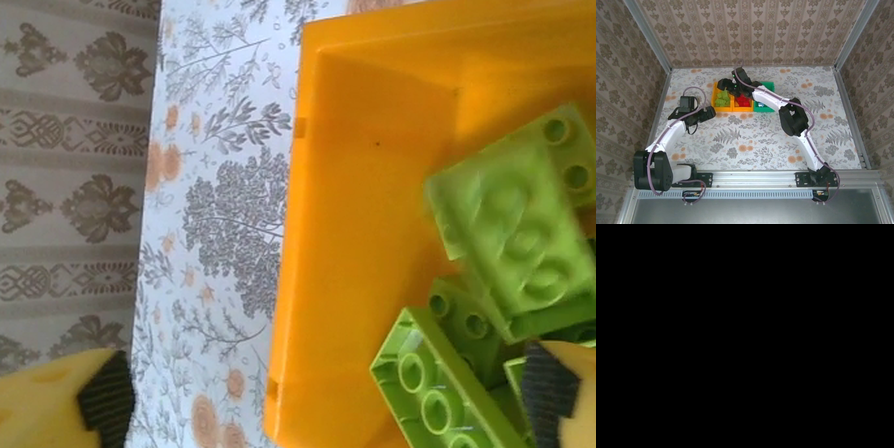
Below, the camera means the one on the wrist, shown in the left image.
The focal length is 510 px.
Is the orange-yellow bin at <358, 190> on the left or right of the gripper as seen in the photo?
Right.

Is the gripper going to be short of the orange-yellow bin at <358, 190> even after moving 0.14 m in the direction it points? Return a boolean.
False

